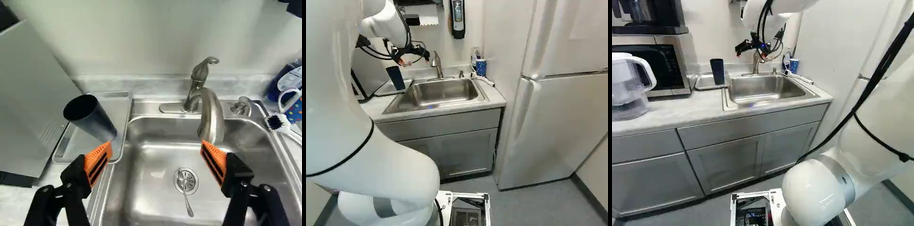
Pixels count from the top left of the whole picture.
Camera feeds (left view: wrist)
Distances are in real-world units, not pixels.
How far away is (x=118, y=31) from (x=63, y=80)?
264mm

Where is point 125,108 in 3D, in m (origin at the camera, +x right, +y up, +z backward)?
(-0.130, 0.040, -0.497)

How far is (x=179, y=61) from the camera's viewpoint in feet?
1.40

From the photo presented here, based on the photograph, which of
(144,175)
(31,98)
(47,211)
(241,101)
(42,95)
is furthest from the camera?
(144,175)

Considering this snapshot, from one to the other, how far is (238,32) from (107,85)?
51.5cm

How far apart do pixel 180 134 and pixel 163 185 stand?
242mm

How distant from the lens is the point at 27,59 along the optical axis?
0.29 meters

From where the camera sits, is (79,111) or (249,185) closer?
(249,185)

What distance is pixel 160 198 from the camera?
0.48 m

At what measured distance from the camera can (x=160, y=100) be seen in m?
0.52

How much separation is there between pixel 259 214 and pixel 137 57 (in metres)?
0.48

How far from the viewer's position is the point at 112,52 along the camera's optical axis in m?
0.41

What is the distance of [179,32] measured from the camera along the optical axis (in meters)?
0.35

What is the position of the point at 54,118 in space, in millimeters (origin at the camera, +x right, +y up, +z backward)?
(-341, -3, -378)

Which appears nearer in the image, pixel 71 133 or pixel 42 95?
pixel 42 95

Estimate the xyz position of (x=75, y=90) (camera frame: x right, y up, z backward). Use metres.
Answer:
(-0.333, 0.115, -0.469)

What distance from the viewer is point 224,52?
38.9 cm

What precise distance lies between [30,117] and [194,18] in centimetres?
53.9

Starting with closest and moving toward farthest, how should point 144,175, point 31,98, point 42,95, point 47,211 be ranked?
1. point 47,211
2. point 31,98
3. point 42,95
4. point 144,175

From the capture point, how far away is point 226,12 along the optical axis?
0.30 metres

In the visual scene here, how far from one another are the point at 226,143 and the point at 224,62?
15.05 inches

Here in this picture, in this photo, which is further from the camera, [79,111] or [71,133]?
[71,133]

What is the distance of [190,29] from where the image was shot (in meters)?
0.34
